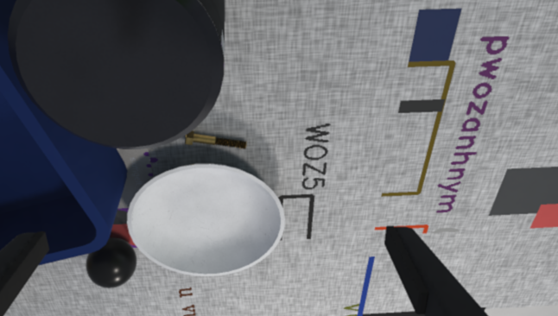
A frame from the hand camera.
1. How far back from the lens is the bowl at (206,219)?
342mm
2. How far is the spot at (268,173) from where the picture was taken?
326mm
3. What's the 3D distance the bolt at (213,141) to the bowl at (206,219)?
77mm
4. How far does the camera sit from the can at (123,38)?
143mm
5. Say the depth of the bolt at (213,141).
295mm
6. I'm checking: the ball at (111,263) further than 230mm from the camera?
yes
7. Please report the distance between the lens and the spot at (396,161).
331mm
